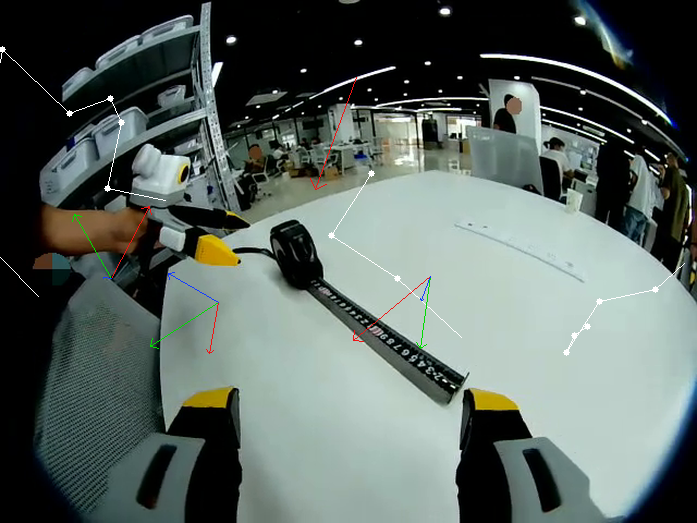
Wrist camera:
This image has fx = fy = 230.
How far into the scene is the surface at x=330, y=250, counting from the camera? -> 16.0 inches.
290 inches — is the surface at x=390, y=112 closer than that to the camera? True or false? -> True.
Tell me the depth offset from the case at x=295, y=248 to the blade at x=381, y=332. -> -2.7 inches.
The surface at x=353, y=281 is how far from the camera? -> 12.7 inches.
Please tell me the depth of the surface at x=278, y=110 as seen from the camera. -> 179.9 inches.
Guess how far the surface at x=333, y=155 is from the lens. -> 180.2 inches.
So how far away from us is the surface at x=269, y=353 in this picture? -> 9.2 inches.
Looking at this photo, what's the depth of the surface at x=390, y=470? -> 4.9 inches.
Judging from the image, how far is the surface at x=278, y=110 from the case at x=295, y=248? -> 248.4 inches.
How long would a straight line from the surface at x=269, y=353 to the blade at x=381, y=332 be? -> 4.9 inches.
